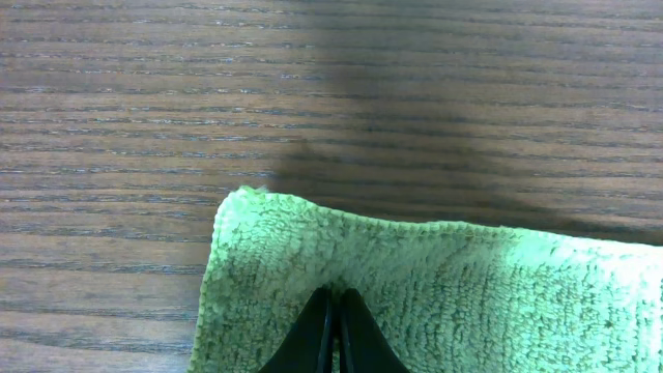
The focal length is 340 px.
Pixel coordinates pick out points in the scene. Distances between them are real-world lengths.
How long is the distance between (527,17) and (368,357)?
0.130 m

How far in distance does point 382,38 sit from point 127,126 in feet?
0.300

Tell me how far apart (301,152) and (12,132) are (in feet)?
0.310

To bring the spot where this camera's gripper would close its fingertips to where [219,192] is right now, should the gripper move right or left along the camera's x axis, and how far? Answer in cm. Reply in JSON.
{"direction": "left", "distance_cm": 3.5}

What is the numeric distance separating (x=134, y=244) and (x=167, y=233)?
0.010m

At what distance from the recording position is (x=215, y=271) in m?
0.096

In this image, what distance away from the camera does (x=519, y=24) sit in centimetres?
12.1

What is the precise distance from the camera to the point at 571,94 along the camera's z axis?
0.116 m

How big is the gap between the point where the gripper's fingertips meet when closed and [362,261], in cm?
1.5

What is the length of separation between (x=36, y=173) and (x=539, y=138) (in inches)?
6.46

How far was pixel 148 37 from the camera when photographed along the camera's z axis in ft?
0.383

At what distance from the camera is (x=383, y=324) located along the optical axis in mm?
97

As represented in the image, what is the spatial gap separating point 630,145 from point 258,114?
0.126 metres

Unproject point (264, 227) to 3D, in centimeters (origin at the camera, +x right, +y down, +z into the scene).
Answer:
(-2.0, 1.2, 9.7)

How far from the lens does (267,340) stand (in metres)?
0.096

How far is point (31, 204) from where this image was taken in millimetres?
104

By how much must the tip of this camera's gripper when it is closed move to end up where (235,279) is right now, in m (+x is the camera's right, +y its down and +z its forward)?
(-0.027, -0.007, 0.002)

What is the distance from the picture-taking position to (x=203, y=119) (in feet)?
0.364

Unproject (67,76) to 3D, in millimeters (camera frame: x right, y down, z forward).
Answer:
(-90, -38, 113)

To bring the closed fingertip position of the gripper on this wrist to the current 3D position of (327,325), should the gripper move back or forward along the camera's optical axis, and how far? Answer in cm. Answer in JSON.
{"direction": "back", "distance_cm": 2.0}

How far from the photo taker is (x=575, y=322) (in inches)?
3.78

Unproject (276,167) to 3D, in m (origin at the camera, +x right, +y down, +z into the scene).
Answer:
(-0.018, -0.006, 0.108)
